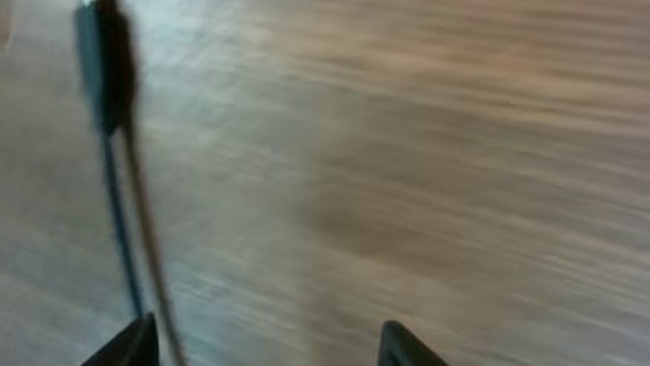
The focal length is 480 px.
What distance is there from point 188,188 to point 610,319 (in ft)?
0.34

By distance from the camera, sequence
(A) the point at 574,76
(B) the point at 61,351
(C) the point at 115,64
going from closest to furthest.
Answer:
(A) the point at 574,76
(C) the point at 115,64
(B) the point at 61,351

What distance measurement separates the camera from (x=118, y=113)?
128 millimetres

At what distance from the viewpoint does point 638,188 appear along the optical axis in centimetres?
10.5

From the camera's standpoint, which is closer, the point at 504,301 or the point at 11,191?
the point at 504,301

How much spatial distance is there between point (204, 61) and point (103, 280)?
0.07 m

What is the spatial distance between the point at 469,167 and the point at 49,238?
0.12 m

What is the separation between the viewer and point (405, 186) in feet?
0.38

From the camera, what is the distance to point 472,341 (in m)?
0.12

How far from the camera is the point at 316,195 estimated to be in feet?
0.39

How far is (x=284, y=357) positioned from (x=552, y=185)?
78mm

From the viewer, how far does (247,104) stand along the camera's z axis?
0.394 feet

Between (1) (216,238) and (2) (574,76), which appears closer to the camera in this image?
(2) (574,76)

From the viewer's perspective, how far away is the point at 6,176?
143 millimetres

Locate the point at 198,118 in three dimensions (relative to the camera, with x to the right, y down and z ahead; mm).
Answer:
(-33, -17, 124)

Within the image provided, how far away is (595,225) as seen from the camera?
10.8cm

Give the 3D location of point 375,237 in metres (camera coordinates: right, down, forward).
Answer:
(0.012, 0.013, 0.119)

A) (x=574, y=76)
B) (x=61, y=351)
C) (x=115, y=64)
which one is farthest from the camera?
(x=61, y=351)

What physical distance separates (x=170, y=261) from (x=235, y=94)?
51mm

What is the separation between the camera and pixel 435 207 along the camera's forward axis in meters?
0.11

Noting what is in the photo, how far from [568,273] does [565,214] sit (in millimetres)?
13

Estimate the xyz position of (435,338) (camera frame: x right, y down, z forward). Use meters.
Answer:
(0.026, 0.037, 0.120)

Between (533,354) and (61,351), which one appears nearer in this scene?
(533,354)
